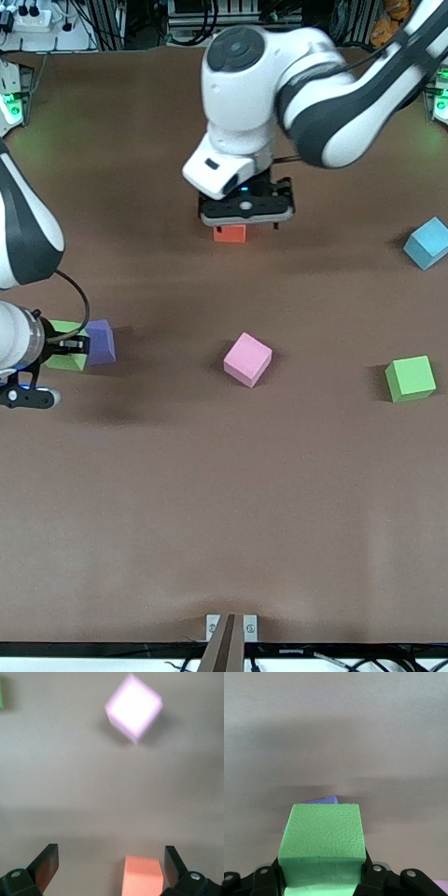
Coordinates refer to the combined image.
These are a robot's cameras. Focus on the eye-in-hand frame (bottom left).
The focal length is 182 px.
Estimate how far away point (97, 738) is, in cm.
32.4
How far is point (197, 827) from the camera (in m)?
0.32
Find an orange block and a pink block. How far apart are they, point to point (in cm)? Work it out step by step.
Orange block: pixel (142, 874), depth: about 26.8 cm
Pink block: pixel (134, 706), depth: about 26.0 cm
Offset in the image plane: about 24.7 cm
Depth offset = 26.8 - 26.0 = 0.8 cm
Distance = sqrt(offset in the image plane^2 + depth offset^2) = sqrt(24.7^2 + 0.8^2) = 24.7 cm
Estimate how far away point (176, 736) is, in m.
0.32
